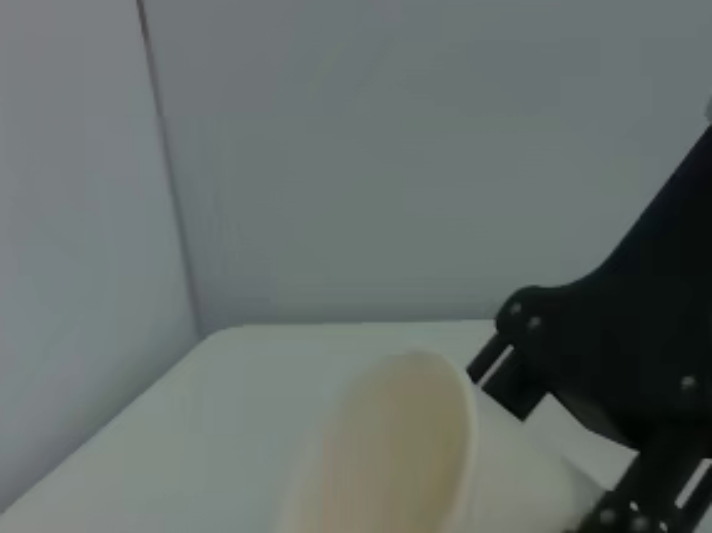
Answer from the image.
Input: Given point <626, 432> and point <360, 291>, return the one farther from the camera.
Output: point <360, 291>
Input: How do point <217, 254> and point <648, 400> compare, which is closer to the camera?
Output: point <648, 400>
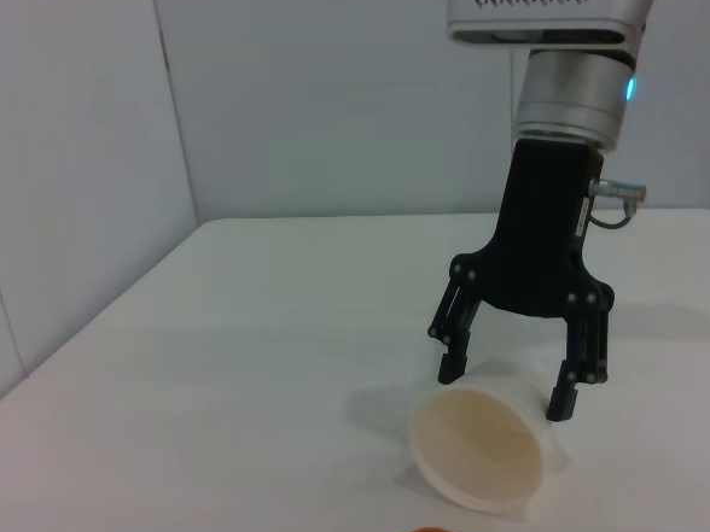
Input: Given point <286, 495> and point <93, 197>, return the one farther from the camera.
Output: point <93, 197>
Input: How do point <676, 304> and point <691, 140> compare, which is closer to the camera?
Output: point <676, 304>
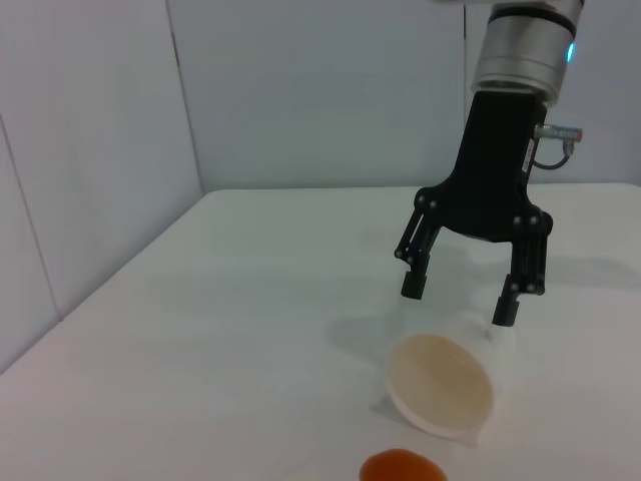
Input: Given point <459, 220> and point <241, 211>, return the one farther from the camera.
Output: point <241, 211>
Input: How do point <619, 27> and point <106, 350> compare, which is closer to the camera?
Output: point <106, 350>
